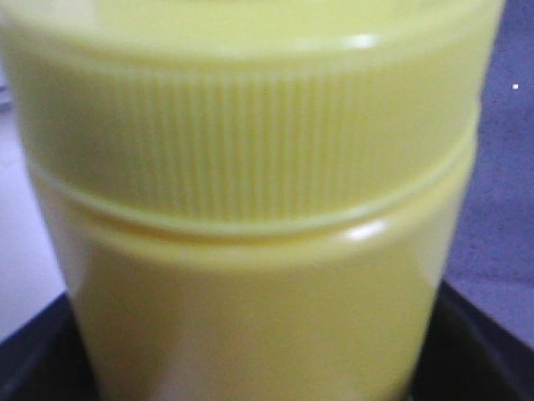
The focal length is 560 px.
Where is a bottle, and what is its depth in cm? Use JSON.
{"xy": [245, 78], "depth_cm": 4.9}
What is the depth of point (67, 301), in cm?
9.3
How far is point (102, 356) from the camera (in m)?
0.081
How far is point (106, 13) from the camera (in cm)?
5.5
